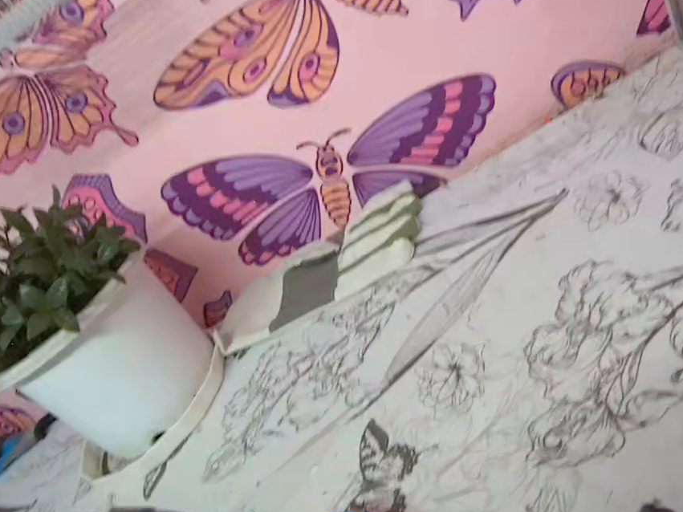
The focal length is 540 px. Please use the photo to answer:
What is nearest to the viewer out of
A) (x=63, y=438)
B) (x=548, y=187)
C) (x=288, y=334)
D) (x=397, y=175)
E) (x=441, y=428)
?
(x=441, y=428)

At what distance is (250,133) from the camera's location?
59.2 centimetres

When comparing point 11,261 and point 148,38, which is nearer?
point 11,261

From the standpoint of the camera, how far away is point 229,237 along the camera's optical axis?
65.0cm

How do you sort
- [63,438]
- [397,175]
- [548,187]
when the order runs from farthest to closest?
[63,438] → [397,175] → [548,187]

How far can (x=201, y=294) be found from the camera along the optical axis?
2.252 feet

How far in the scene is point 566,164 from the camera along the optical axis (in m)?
0.459

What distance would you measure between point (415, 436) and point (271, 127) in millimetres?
356

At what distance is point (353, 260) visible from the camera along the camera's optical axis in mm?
550

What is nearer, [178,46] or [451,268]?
[451,268]

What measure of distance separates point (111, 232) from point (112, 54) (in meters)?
0.181

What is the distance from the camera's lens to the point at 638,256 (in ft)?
1.120

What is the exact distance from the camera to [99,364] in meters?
0.485

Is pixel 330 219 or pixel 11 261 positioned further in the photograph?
pixel 330 219

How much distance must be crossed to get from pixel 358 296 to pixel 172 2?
1.039ft

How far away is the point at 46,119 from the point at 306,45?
10.94 inches

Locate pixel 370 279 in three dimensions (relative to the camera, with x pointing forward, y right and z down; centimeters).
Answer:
(51.2, 3.0, 2.0)

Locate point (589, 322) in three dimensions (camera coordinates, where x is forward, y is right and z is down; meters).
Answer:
(0.331, 0.159, 0.039)

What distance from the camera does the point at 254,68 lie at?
0.559m

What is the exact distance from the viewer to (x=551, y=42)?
0.533 metres

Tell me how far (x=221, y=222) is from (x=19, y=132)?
0.709 ft

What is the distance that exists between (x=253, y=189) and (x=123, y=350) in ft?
0.703

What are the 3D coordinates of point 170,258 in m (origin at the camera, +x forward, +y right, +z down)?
(0.665, -0.197, 0.001)
